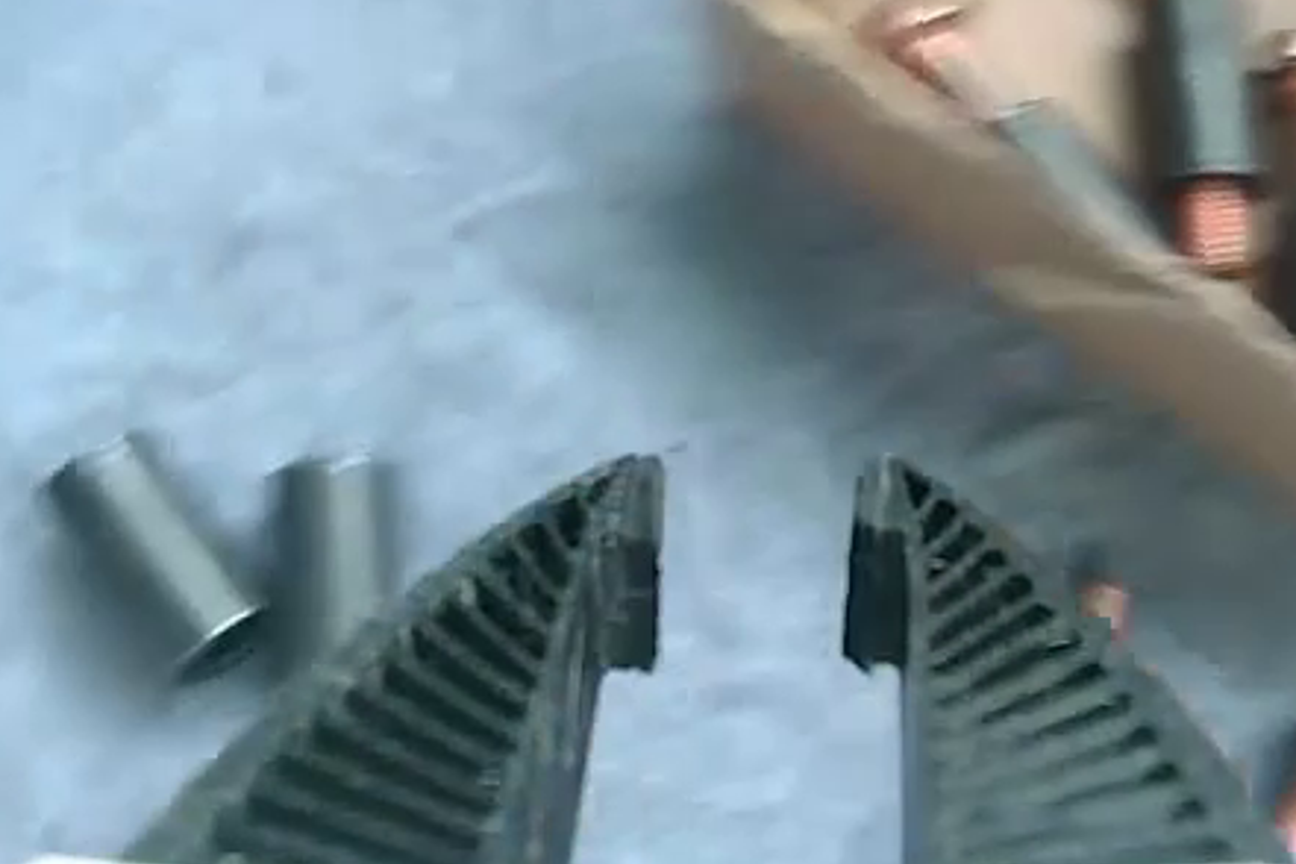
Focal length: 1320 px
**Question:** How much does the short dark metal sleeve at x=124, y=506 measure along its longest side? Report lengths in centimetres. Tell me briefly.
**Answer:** About 3.7 cm.

